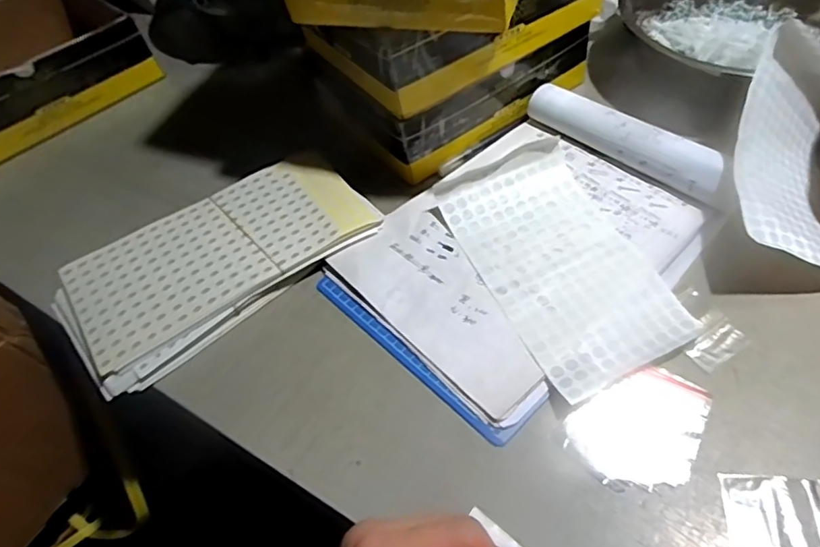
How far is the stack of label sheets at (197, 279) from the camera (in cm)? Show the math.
Edges: (74, 345), (341, 176)
Real size ≈ 26.9 cm
Apparent size = √((341 - 74)² + (345 - 176)²) = 316 px
Focal length ≈ 540 px
Depth = focal length · real size / apparent size = 540 · 26.9 / 316 = 46.0 cm
